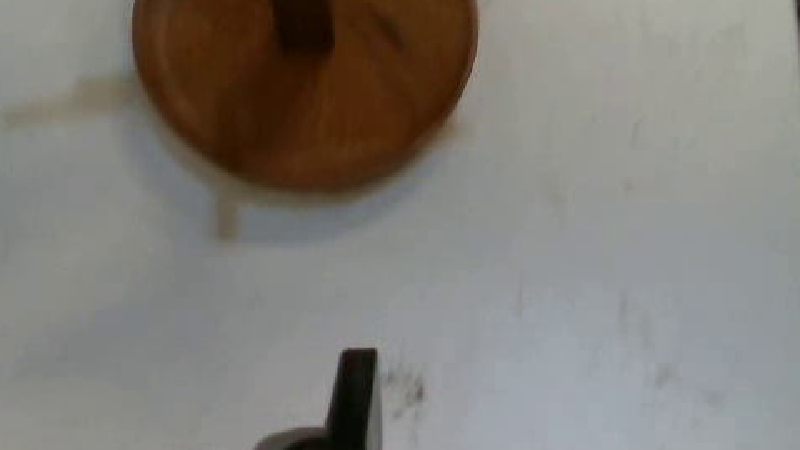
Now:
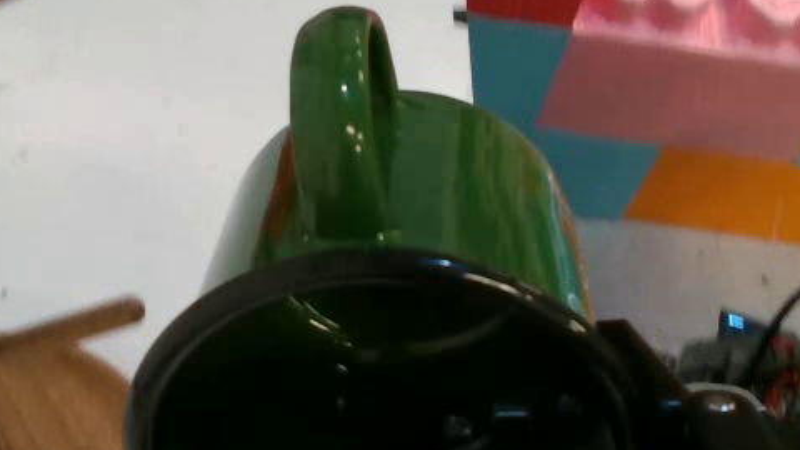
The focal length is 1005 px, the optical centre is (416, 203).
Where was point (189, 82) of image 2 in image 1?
out of view
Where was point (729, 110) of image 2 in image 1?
out of view
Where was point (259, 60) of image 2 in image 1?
out of view
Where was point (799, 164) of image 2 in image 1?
out of view
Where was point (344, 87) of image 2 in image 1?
out of view
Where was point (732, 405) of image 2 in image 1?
on the gripper
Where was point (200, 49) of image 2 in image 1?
out of view
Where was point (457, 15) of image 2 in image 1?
out of view
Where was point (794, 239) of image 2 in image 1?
out of view
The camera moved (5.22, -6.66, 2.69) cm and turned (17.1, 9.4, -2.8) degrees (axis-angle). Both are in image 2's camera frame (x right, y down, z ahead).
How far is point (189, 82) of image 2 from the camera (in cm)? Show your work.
In image 1: out of view, so can't triangulate
Estimated depth ≈ 54.4 cm
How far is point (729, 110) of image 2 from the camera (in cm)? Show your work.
In image 1: out of view, so can't triangulate
Estimated depth ≈ 102.6 cm
